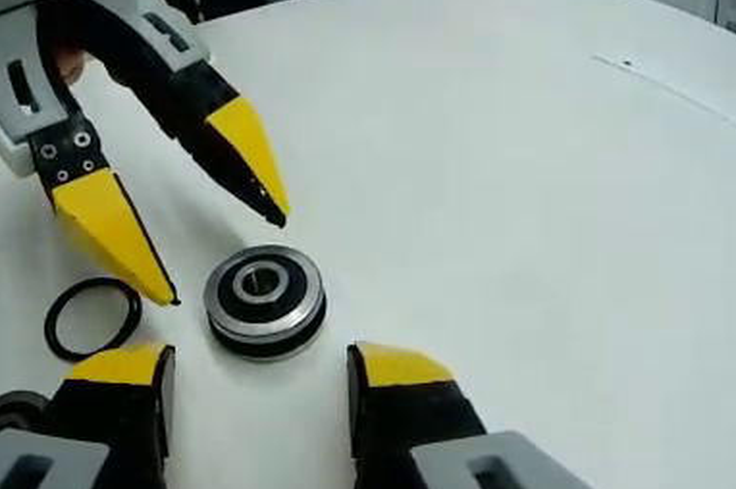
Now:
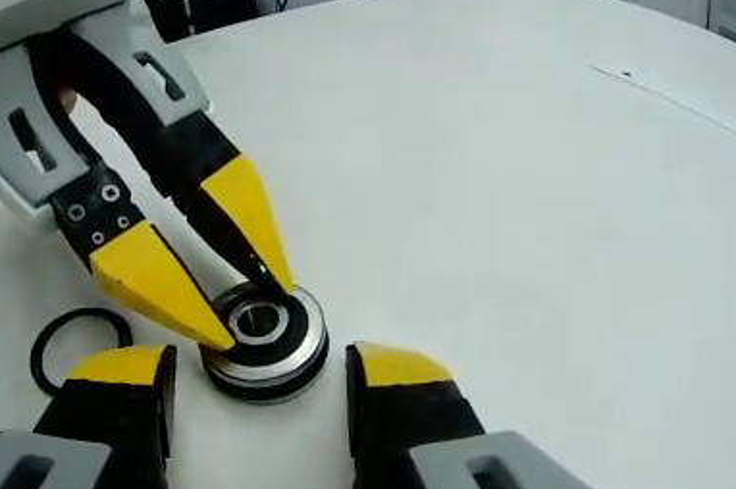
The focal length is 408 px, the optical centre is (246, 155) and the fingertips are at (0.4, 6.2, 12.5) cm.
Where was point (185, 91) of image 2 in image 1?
[190, 44]
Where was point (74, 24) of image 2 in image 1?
out of view
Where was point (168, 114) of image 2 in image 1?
[176, 62]
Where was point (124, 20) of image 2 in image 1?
out of view
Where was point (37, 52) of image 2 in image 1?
[44, 17]
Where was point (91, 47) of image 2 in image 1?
[102, 7]
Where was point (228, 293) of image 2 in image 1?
[235, 256]
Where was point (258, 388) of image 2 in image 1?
[257, 344]
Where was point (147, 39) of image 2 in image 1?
[154, 3]
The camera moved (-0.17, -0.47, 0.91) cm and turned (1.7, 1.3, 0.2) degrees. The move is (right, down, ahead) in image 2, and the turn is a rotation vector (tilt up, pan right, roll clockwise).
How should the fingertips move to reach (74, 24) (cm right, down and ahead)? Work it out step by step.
Same point in image 1: out of view, so can't triangulate
Estimated depth ≈ 13.9 cm
Right of the camera ≈ -6.5 cm
Down from the camera ≈ -5.0 cm
From the fingertips = (right, down, depth) - fingertips = (-6.5, -5.0, 13.9) - (0.4, 6.2, 12.5) = (-6.9, -11.2, 1.4) cm
Between the fingers? no
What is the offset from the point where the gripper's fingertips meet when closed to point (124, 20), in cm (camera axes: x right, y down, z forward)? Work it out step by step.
Same point in image 1: out of view, so can't triangulate
Estimated depth ≈ 15.0 cm
Right of the camera ≈ -4.8 cm
Down from the camera ≈ -5.4 cm
From the fingertips = (right, down, depth) - fingertips = (-4.8, -5.4, 15.0) - (0.4, 6.2, 12.5) = (-5.2, -11.6, 2.5) cm
Between the fingers? no
